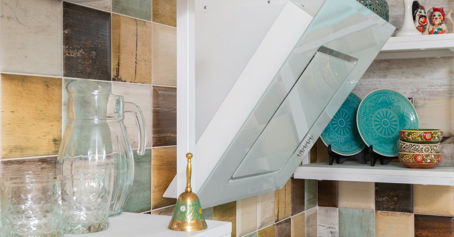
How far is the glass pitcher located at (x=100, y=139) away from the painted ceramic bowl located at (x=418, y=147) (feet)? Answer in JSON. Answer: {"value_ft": 3.8}
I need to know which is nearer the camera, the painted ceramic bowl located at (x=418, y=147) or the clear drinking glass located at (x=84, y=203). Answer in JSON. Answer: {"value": "clear drinking glass"}
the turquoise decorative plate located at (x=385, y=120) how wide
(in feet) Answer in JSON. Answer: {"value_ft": 0.7}
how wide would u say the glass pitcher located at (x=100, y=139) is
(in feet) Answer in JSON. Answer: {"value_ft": 0.5}
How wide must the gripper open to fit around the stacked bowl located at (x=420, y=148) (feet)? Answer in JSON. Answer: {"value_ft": 0.4}
